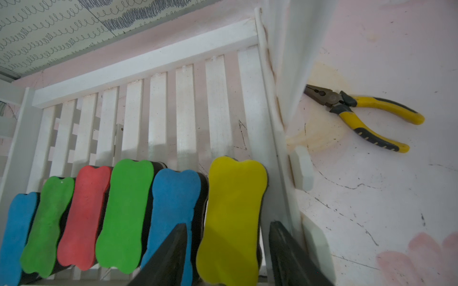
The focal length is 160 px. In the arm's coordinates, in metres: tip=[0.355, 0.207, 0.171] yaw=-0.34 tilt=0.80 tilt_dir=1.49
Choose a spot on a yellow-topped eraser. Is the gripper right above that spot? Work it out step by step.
Yellow-topped eraser: at (226, 260)
Spot straight below the gripper: (228, 230)
Gap right in the picture ≈ -0.002 m
Gap up in the picture ≈ -0.016 m
Picture right, in the arm's axes = (cos(yaw), sin(yaw)) = (cos(-0.34), sin(-0.34)) = (0.943, -0.333)
Picture up, in the arm's axes = (-sin(yaw), cos(yaw)) = (0.333, 0.943)
Move = gap right · picture right + gap up · picture up = -0.002 · (0.943, -0.333) + (-0.016) · (0.333, 0.943) = (-0.007, -0.014) m
Target = tip + move = (0.355, 0.207) + (-0.007, -0.014) = (0.348, 0.193) m
Length of the move = √((-0.007)² + (-0.014)²) = 0.016 m
Lined up (within 0.02 m)? 0.016 < 0.02, so yes
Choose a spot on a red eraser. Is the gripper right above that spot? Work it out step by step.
Red eraser: at (77, 244)
Spot straight below the gripper: (228, 230)
Gap right in the picture ≈ -0.120 m
Gap up in the picture ≈ -0.016 m
Picture right, in the arm's axes = (cos(yaw), sin(yaw)) = (cos(-0.34), sin(-0.34)) = (0.943, -0.333)
Picture up, in the arm's axes = (-sin(yaw), cos(yaw)) = (0.333, 0.943)
Move = gap right · picture right + gap up · picture up = -0.120 · (0.943, -0.333) + (-0.016) · (0.333, 0.943) = (-0.118, 0.025) m
Target = tip + move = (0.355, 0.207) + (-0.118, 0.025) = (0.237, 0.232) m
Length of the move = √((-0.118)² + 0.025²) = 0.121 m
Lined up (within 0.02 m)? 0.121 ≥ 0.02, so no
